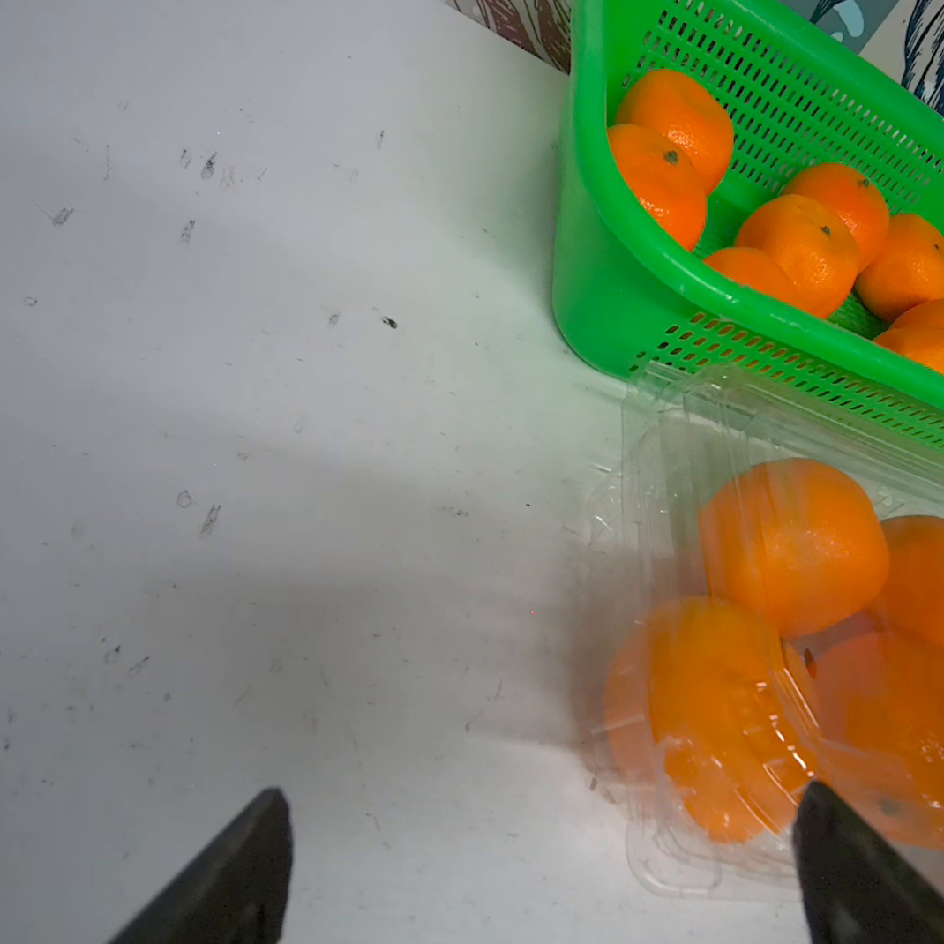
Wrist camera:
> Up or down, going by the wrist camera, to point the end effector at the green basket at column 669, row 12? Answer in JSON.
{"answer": "up"}
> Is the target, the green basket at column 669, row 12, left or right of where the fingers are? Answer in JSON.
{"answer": "right"}
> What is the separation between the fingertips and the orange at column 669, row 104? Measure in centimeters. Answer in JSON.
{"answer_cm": 35.3}
